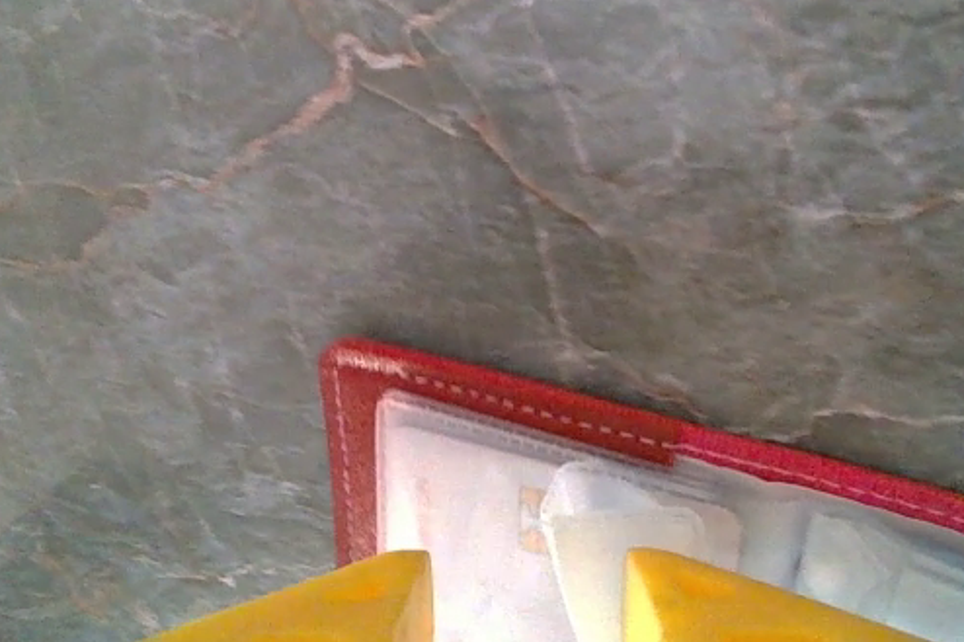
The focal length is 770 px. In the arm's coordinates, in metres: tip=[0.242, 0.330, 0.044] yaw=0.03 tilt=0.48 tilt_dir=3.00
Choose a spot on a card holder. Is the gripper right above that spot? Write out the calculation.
Card holder: pixel (356, 430)
Spot straight below the gripper: (594, 490)
Error right in the picture ≈ -0.045 m
Error up in the picture ≈ -0.003 m
Picture right, in the arm's axes = (cos(yaw), sin(yaw)) = (cos(0.03), sin(0.03)) = (1.000, 0.030)
Picture up, in the arm's axes = (-sin(yaw), cos(yaw)) = (-0.030, 1.000)
Move = error right × picture right + error up × picture up = -0.045 × (1.000, 0.030) + (-0.003) × (-0.030, 1.000) = (-0.045, -0.004) m
New position = tip + move = (0.242, 0.330) + (-0.045, -0.004) = (0.197, 0.326) m
Distance to move = √((-0.045)² + (-0.004)²) = 0.045 m
Lined up (within 0.02 m)? 0.045 ≥ 0.02, so no
